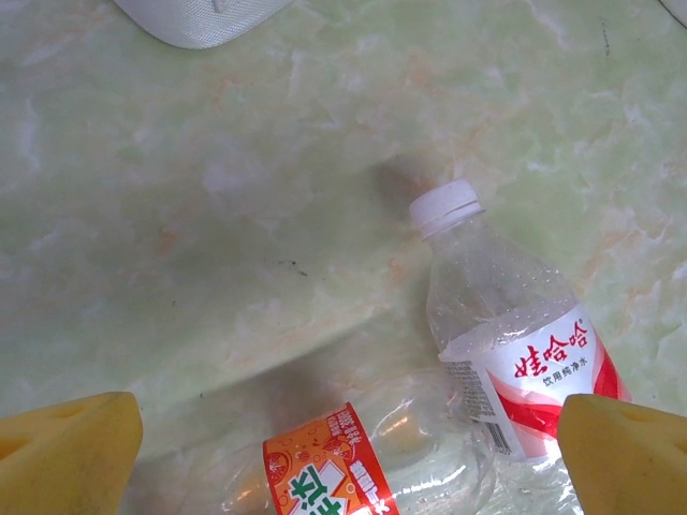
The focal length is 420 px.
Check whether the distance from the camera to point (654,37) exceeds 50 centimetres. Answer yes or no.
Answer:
No.
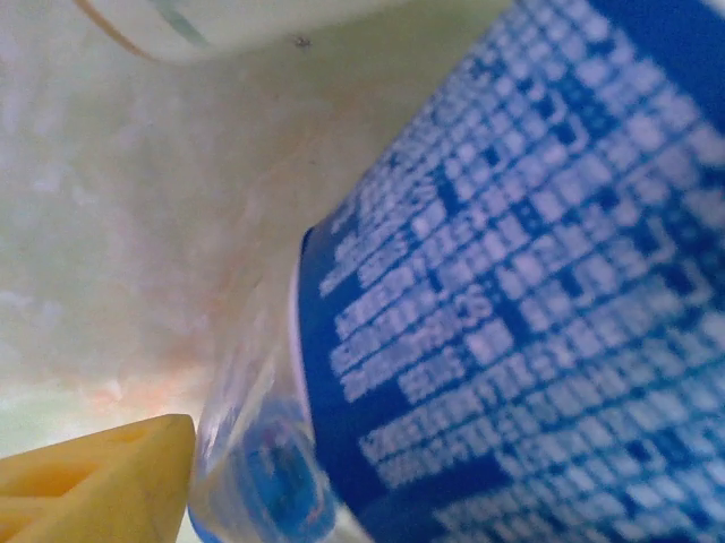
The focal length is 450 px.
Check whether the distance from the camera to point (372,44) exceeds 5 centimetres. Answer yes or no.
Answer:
Yes.
